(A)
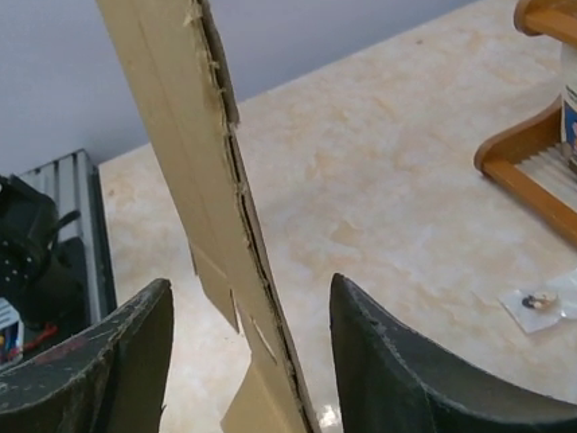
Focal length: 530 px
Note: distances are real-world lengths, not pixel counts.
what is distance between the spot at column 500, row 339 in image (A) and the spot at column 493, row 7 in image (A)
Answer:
~21.9 inches
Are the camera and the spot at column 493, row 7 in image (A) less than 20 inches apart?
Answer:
no
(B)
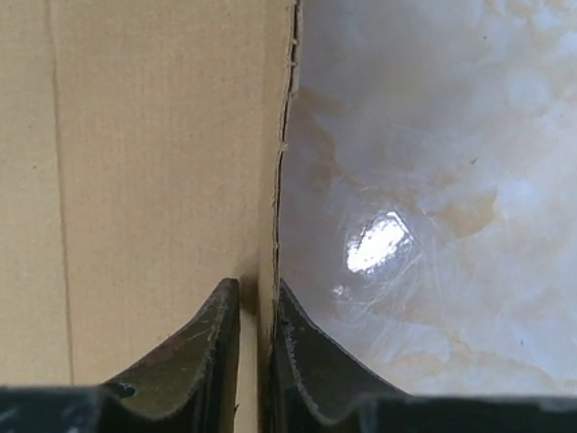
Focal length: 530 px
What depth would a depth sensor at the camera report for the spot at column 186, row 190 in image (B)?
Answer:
~7.2 inches
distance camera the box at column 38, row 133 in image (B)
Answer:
~7.1 inches
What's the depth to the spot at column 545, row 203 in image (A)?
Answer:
~18.3 inches
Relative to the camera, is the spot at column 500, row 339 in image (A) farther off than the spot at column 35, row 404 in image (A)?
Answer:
yes
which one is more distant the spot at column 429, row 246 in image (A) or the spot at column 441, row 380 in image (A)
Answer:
the spot at column 429, row 246 in image (A)
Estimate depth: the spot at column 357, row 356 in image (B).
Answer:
~7.9 inches
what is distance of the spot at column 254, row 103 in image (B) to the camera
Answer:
~6.9 inches
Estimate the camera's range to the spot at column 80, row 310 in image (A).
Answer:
~20.8 inches
